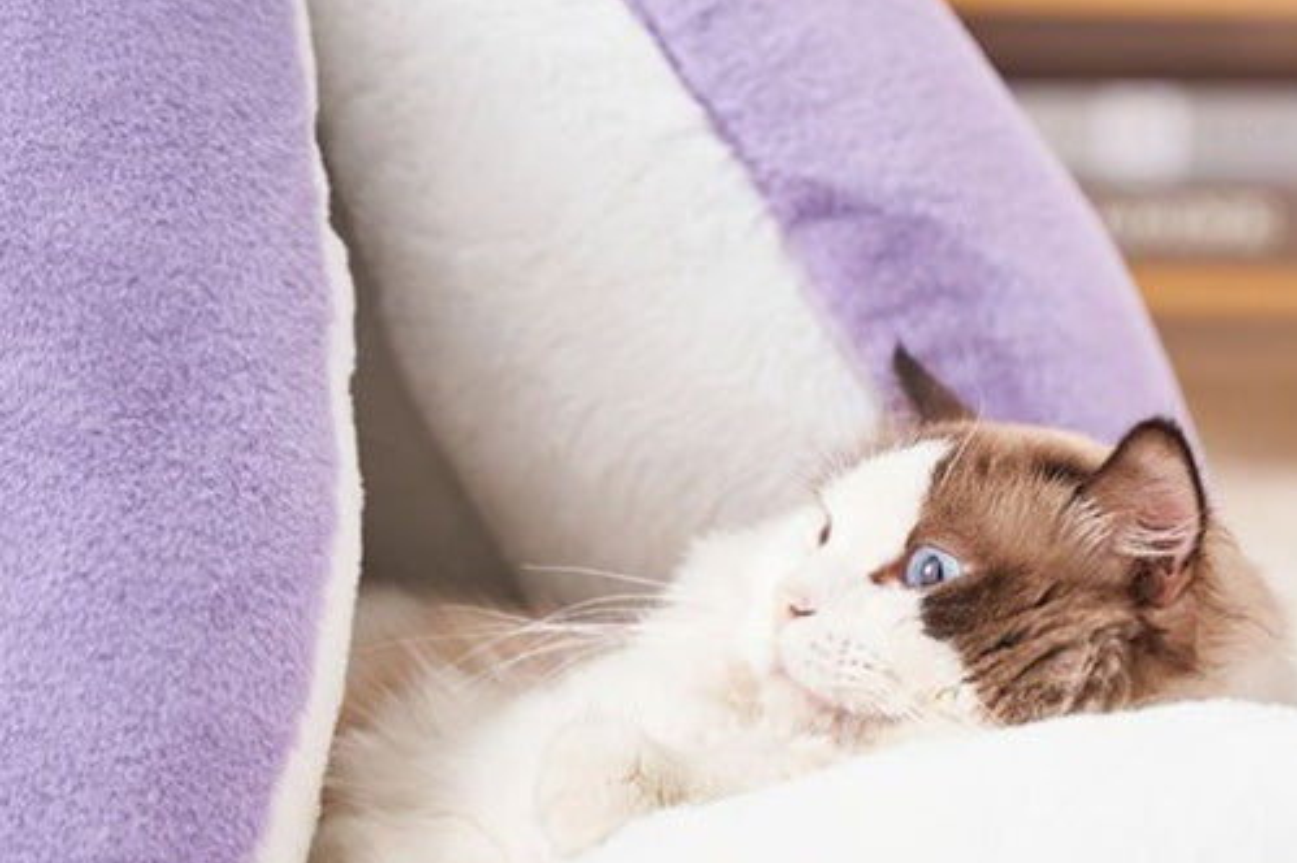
Q: Looking at this photo, what's the depth of the white book cover at (1233, 133)?
1. 2.49 metres 2. 5.15 metres
A: 1.
Q: Looking at this photo, what's the depth of the cat at (768, 669)?
1. 1.06 metres 2. 0.61 metres 3. 3.21 metres 4. 1.84 metres
A: 1.
Q: Tell me the distance between the white book cover at (1233, 133) and the cat at (768, 669).
1. 3.12 metres 2. 1.48 metres 3. 2.15 metres 4. 1.02 metres
A: 2.
